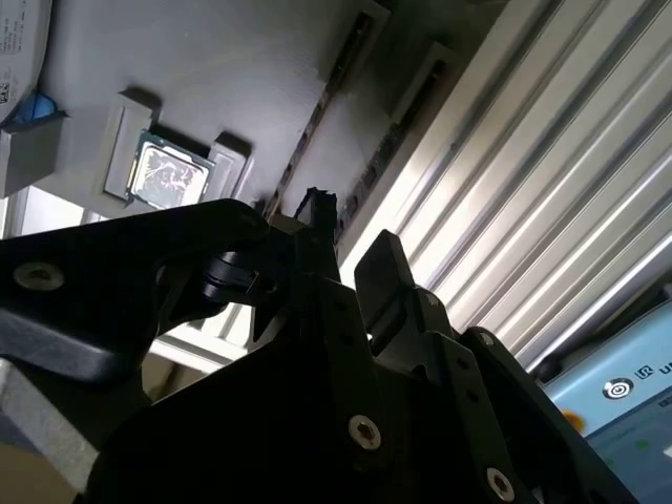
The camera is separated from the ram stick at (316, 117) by 20.1 cm.
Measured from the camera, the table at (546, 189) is 22.5 cm away.
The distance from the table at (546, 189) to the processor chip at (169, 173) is 19.8 cm.
